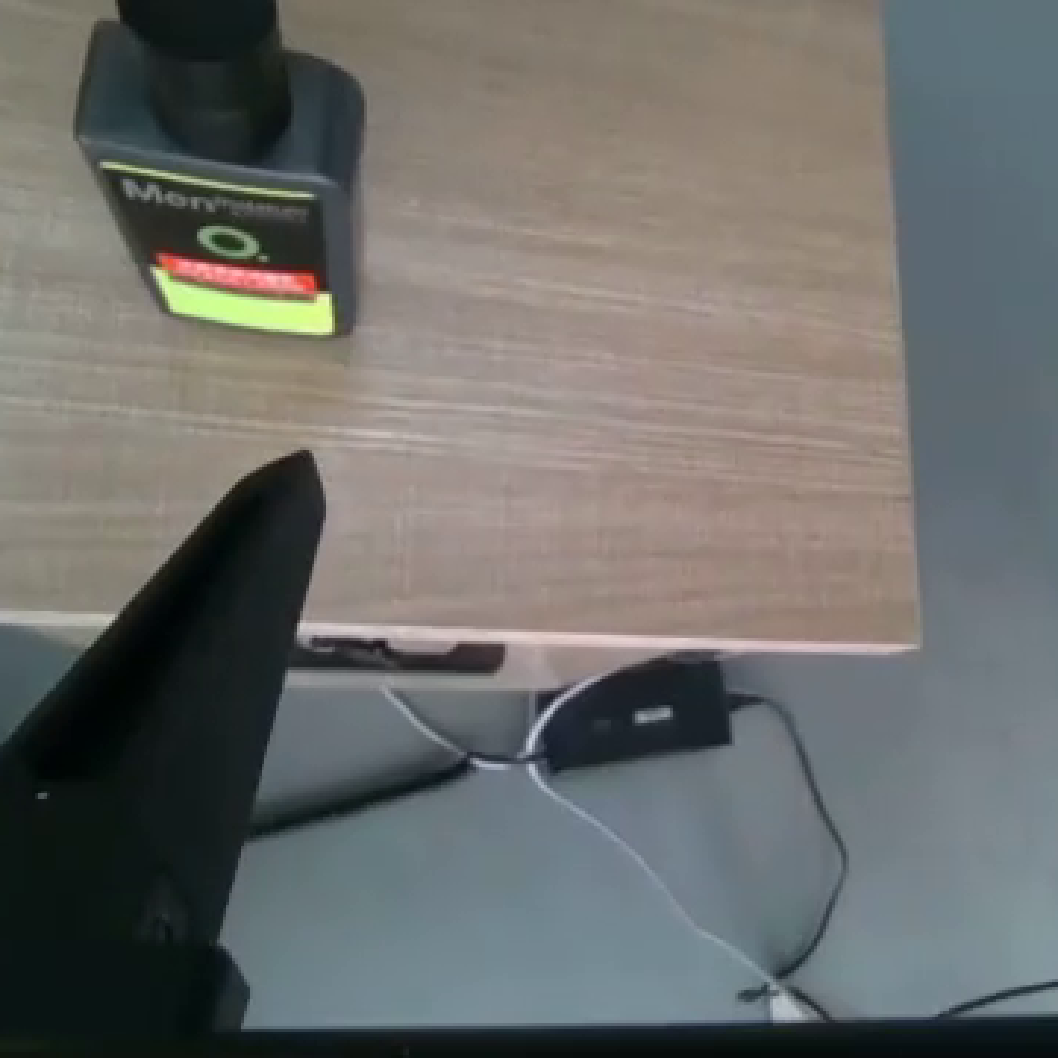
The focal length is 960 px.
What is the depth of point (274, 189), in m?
0.25
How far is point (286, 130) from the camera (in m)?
0.25
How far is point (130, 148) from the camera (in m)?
0.24
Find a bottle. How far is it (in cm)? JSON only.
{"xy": [218, 116], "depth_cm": 23.2}
